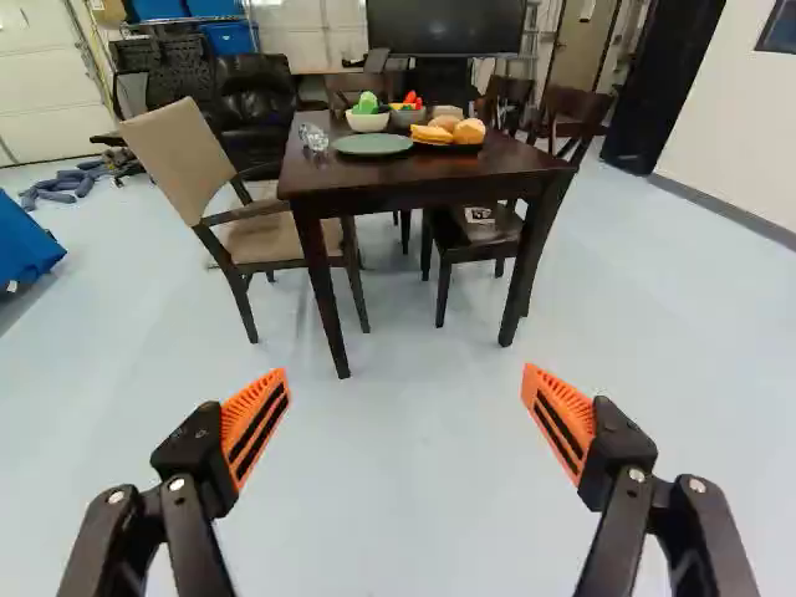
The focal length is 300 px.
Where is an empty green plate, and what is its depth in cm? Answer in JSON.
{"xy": [372, 144], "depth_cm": 92.0}
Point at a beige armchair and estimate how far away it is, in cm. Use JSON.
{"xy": [187, 163], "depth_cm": 88.4}
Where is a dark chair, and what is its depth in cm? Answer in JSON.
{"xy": [479, 231], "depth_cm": 114.7}
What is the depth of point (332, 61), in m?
3.574
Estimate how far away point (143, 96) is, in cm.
266.7
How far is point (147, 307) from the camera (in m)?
1.394
